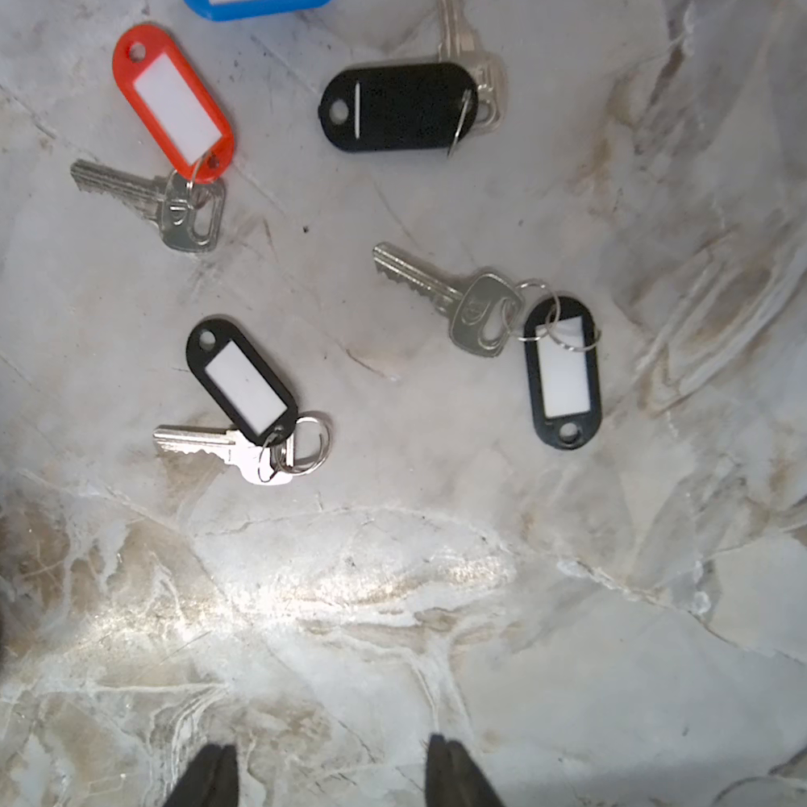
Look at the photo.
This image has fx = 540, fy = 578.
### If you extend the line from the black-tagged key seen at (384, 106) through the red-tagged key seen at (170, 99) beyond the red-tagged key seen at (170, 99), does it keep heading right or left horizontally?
Left

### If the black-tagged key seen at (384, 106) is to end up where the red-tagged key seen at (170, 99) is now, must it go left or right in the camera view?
Left

